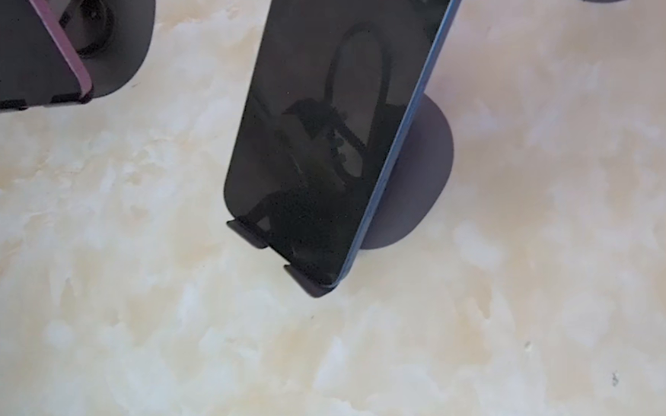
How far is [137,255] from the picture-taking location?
1.000 feet

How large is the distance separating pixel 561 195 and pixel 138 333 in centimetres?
22.5

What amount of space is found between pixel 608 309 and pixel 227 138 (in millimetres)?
211

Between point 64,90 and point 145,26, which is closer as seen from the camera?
point 64,90

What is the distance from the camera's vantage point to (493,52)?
0.24m

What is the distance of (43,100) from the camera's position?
11.86 inches

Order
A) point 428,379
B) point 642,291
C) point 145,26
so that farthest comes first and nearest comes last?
point 145,26 > point 428,379 > point 642,291

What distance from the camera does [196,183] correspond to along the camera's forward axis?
298mm

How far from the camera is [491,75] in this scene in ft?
0.80

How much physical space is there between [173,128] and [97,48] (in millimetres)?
71

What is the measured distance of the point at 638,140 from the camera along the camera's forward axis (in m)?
0.21

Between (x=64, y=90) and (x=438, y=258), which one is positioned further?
(x=64, y=90)

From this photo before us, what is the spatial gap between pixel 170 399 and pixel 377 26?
20.3 centimetres

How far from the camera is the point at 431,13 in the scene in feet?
0.56

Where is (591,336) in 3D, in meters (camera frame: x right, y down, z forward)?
(0.114, 0.054, 0.210)

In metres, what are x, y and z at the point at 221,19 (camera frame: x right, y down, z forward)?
(-0.060, -0.101, 0.308)

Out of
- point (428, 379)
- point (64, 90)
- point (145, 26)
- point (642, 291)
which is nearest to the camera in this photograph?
point (642, 291)

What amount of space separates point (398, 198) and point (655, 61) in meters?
0.14

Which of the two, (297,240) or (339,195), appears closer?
(339,195)

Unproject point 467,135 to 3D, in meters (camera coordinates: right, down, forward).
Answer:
(0.067, -0.033, 0.244)

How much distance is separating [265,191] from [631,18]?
7.44 inches

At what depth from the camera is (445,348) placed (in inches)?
9.23

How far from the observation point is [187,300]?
0.29m
